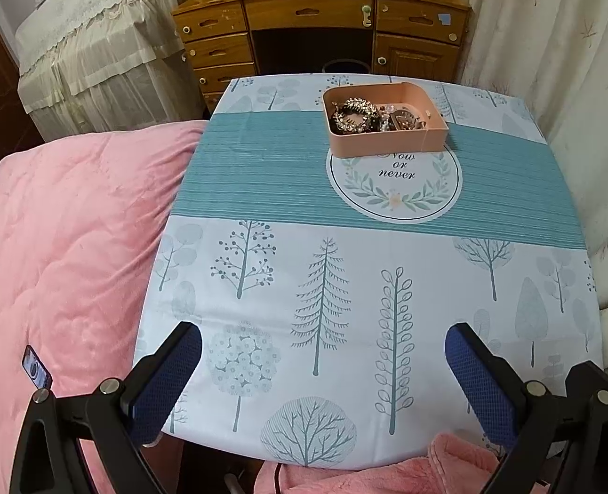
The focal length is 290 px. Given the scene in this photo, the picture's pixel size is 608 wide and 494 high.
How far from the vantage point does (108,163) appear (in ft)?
2.230

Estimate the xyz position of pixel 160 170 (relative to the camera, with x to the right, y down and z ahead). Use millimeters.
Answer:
(-351, -184, 629)

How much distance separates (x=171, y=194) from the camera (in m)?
0.617

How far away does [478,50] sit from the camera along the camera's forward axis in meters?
0.651

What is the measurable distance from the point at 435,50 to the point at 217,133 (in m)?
0.913

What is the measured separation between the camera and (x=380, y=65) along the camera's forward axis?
0.959 metres

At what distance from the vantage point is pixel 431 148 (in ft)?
1.301

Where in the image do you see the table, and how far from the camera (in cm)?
(275, 263), 35.3 cm

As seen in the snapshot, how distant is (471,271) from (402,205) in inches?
4.95

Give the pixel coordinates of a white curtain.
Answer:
(604, 89)

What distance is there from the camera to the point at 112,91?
1.117 m

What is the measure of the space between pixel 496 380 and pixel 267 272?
0.301m

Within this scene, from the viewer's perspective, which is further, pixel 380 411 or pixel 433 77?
pixel 433 77

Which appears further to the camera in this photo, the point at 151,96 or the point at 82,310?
the point at 151,96

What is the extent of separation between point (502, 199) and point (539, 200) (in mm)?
79

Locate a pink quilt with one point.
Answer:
(54, 254)

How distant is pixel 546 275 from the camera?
29.5cm

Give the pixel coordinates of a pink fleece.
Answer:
(369, 489)

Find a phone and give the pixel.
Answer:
(36, 368)

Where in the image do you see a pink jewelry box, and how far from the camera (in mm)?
(386, 144), 391 mm

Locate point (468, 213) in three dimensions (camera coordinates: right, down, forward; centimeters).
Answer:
(22.6, -4.5, 35.1)

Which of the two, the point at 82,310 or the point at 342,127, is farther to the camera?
the point at 82,310

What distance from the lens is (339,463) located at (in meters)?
0.243
